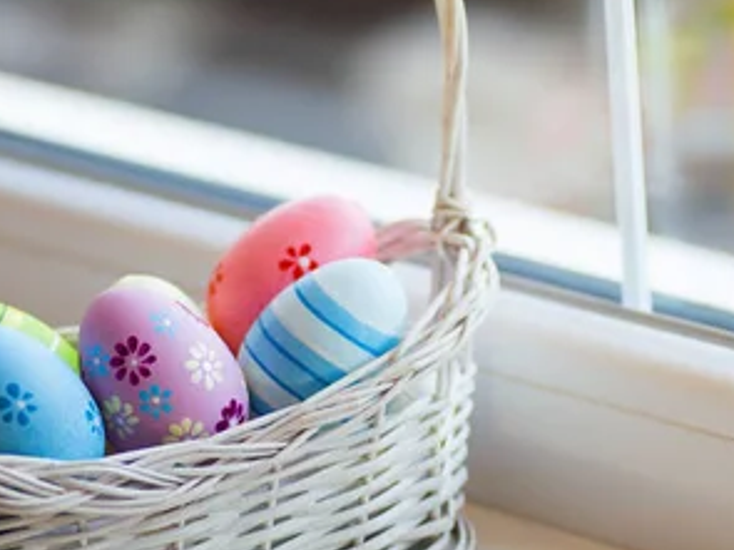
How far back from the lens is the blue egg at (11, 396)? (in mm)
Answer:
Approx. 832 millimetres
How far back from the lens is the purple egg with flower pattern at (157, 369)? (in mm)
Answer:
Approx. 854 millimetres
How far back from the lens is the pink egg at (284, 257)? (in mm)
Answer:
Approx. 903 millimetres
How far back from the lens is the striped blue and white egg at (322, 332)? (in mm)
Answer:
Approx. 863 millimetres
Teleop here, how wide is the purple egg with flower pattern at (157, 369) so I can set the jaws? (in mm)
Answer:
Approx. 43 millimetres
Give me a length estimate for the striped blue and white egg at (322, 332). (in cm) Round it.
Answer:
Approx. 5 centimetres
